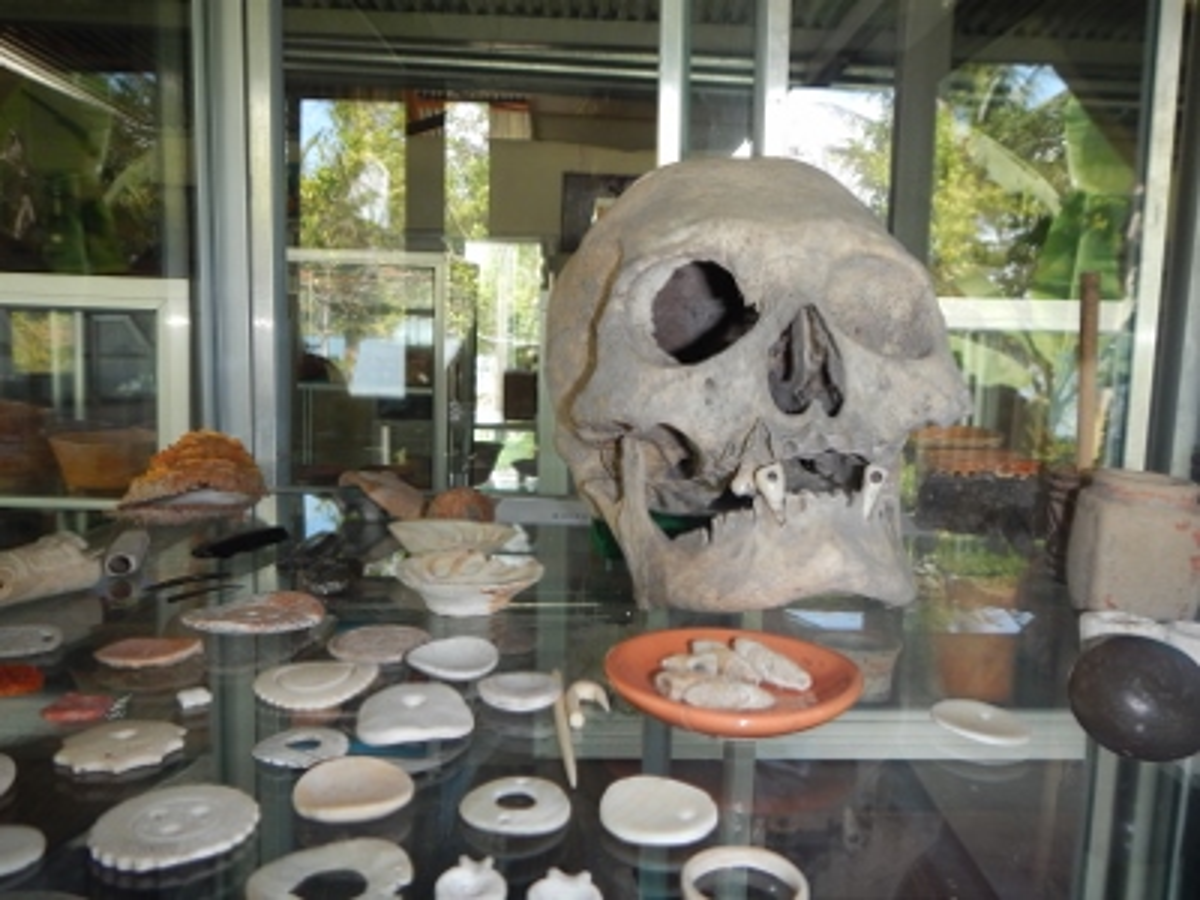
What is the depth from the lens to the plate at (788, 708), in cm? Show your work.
Edge pixels: (604, 672), (860, 695)
Physical size across the line of sight ≈ 6.8 cm
Size in the image = √((860 − 604)² + (695 − 672)²) = 257 px
Focal length ≈ 970 px
Depth = focal length × physical size ÷ size in the image = 970 × 6.8 ÷ 257 = 25.7 cm
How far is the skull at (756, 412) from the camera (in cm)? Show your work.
Edge pixels: (756, 158), (756, 608)
Physical size across the line of sight ≈ 18.3 cm
Size in the image = 608 − 158 = 450 px
Depth = focal length × physical size ÷ size in the image = 970 × 18.3 ÷ 450 = 39.4 cm
